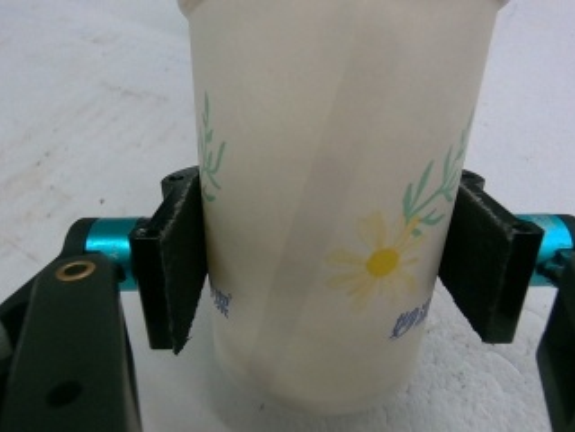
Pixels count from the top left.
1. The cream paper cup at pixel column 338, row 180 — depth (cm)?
Approx. 6.4 cm
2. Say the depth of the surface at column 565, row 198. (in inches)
Approx. 5.9 in
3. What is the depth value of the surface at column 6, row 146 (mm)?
Approx. 191 mm
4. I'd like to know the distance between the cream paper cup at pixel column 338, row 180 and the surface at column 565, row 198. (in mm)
Approx. 131 mm
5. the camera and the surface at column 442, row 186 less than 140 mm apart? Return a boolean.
True
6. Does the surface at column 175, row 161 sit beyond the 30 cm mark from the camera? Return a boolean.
False
